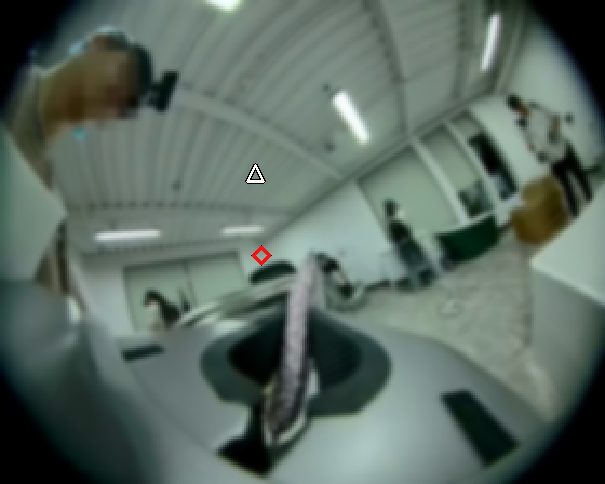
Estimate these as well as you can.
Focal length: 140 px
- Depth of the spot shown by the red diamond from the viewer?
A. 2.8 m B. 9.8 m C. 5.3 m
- C
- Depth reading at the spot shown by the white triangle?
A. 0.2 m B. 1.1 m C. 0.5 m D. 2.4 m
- D
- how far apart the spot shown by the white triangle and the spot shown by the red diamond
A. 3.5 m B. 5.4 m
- A
